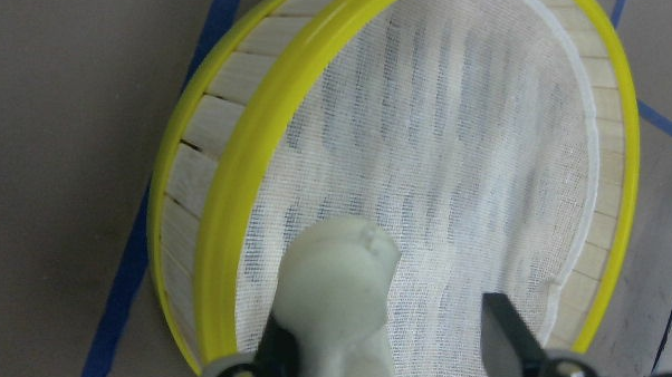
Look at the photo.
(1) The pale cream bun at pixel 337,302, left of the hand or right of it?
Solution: left
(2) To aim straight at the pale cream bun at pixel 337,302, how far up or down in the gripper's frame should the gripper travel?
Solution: up by 1.5 cm
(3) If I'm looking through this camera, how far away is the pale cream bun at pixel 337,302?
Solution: 13.8 cm
